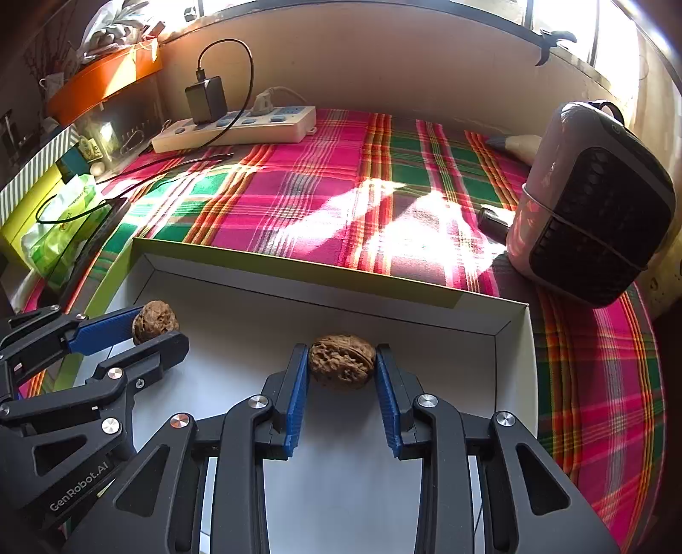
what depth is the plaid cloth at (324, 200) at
0.203 m
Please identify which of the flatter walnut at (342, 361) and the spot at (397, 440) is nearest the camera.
the spot at (397, 440)
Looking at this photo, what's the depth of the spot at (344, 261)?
0.166 m
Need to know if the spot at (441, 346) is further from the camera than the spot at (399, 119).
no
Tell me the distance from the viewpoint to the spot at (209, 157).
0.254 m
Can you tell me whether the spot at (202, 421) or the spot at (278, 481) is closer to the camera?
the spot at (202, 421)
